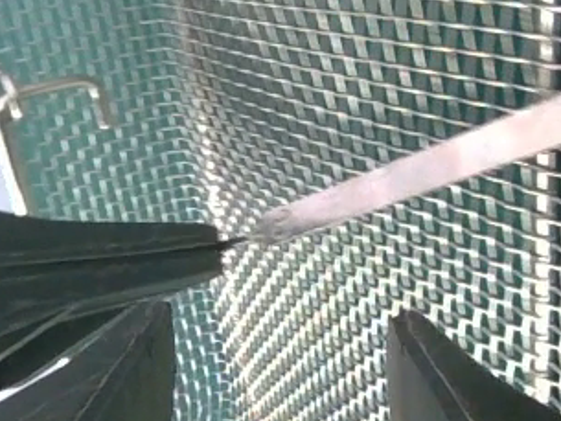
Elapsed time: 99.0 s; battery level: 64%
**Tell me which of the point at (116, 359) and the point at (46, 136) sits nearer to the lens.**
The point at (116, 359)

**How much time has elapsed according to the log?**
The elapsed time is 99.0 s.

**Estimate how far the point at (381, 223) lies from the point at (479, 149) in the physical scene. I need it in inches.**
2 inches

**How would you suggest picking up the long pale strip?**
Grip it gently by its edges.

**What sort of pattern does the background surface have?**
It has a repeating woven, grid-like mesh pattern with shiny highlights.

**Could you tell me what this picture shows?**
A close-up of a dark, pointed tool with its tip at the end of a long pale strip, against a shiny metallic-looking mesh, with dark gripper fingers at the bottom edge.

